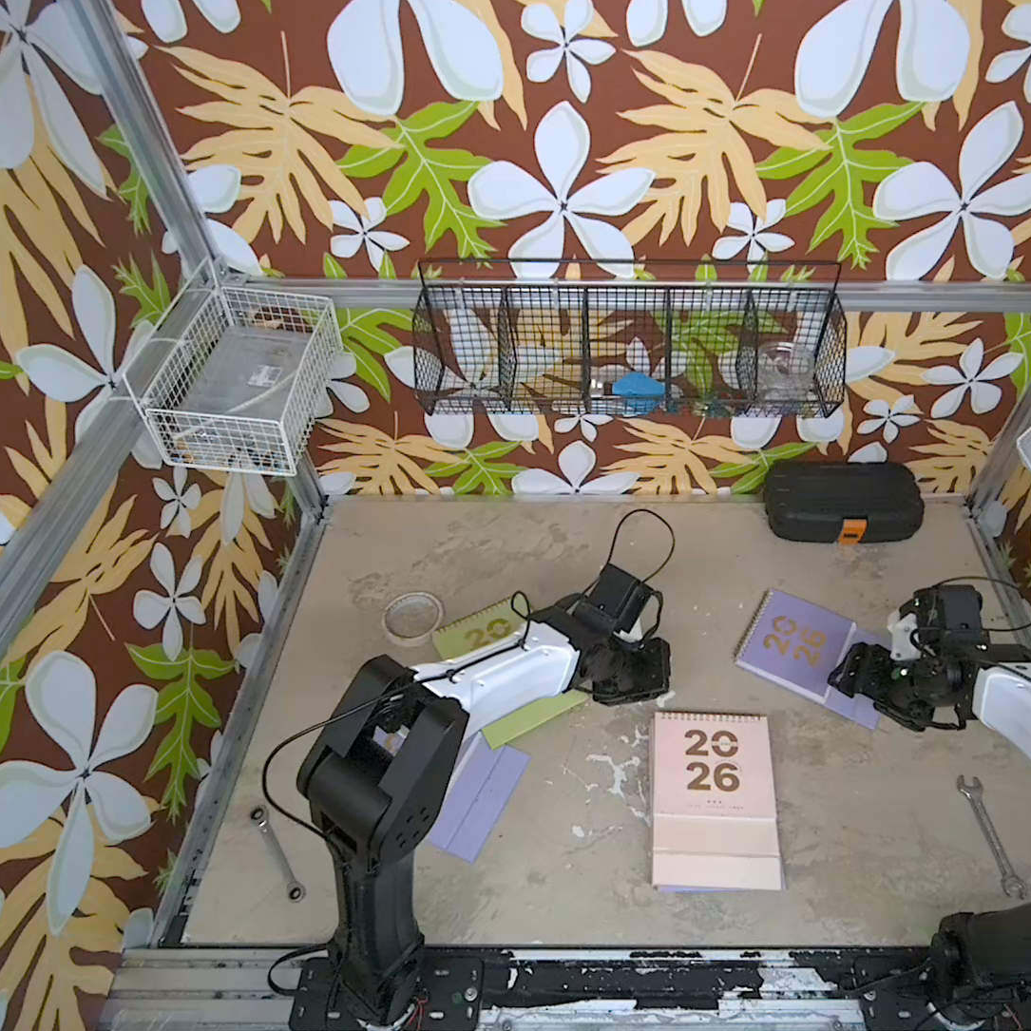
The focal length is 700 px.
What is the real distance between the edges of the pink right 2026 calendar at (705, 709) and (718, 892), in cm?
22.1
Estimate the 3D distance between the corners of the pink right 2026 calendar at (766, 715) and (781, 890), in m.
0.212
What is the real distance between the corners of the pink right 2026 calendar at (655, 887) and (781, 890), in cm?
14.9
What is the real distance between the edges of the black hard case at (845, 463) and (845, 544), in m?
0.162
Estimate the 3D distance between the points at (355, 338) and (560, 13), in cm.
50.5
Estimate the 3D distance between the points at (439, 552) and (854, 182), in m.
0.799
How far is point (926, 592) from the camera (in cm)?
75.9
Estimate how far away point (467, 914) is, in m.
0.813
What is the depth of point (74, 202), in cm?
71.3
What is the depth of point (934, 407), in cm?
112.0
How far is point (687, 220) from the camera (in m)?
0.892
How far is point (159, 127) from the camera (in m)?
0.802
